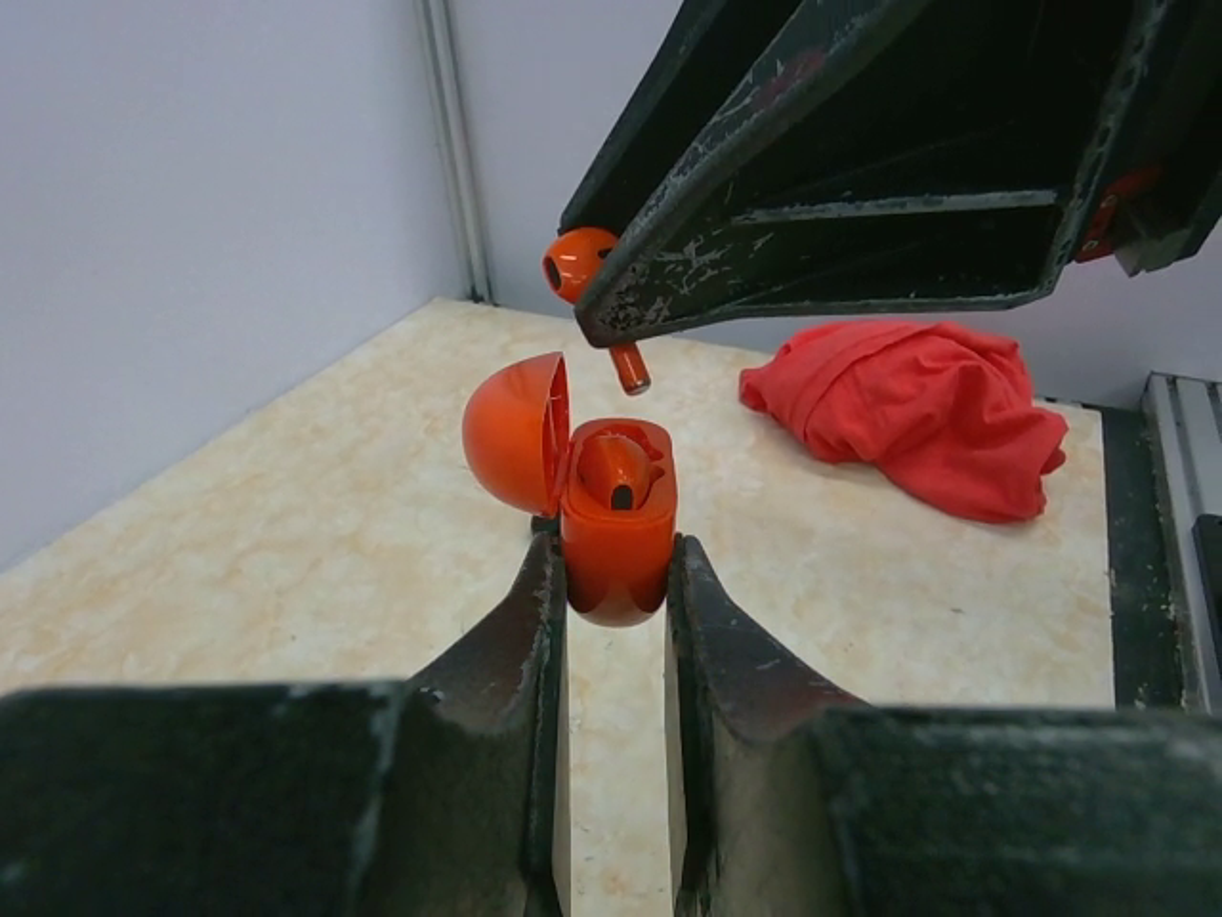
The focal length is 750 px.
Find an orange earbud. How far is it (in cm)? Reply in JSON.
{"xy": [579, 253], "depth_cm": 13.4}
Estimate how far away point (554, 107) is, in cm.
77.9
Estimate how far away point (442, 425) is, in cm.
66.4
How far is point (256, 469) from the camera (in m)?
0.621
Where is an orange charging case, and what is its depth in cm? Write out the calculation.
Position in the image: (604, 478)
Edges: (506, 367), (666, 581)
Size in the image = sqrt((666 - 506)^2 + (581 - 367)^2) = 267 px
True size ≈ 4.8 cm
Depth = focal length * true size / size in the image = 750 * 4.8 / 267 = 13.5 cm
